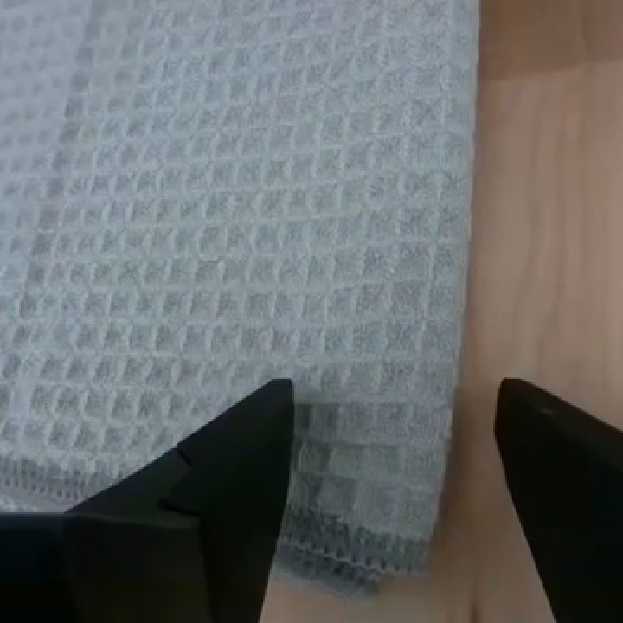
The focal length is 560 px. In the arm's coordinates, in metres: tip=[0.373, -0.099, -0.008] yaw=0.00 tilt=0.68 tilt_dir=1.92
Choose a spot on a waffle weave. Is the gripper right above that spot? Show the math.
Waffle weave: at (134, 225)
Going straight down, the gripper lands at: (397, 414)
Error right in the image ~ -0.061 m
Error up in the image ~ 0.045 m
Image right, in the arm's axes = (cos(yaw), sin(yaw)) = (cos(0.00), sin(0.00)) = (1.000, 0.000)
Image up, in the arm's axes = (-sin(yaw), cos(yaw)) = (0.000, 1.000)
Move = error right * image right + error up * image up = -0.061 * (1.000, 0.000) + 0.045 * (0.000, 1.000) = (-0.061, 0.045) m
Target = tip + move = (0.373, -0.099) + (-0.061, 0.045) = (0.312, -0.054) m
Distance to move = sqrt((-0.061)**2 + 0.045**2) = 0.076 m
Lined up (within 0.02 m)? 0.076 >= 0.02, so no
